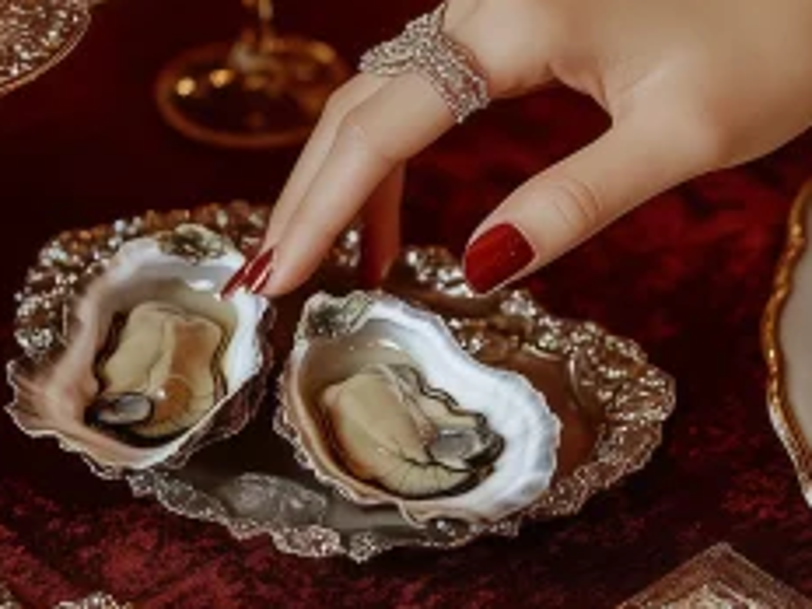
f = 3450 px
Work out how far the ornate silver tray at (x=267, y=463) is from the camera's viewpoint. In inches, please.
Maybe 34.7 inches.
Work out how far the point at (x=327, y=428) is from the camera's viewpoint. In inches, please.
Maybe 34.6 inches.
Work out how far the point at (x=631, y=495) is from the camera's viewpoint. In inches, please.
Maybe 35.3 inches.
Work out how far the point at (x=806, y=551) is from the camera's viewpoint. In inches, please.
Maybe 34.7 inches.
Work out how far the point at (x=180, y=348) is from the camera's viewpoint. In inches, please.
Maybe 35.5 inches.
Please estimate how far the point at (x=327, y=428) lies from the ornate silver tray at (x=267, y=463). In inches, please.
Around 0.7 inches.
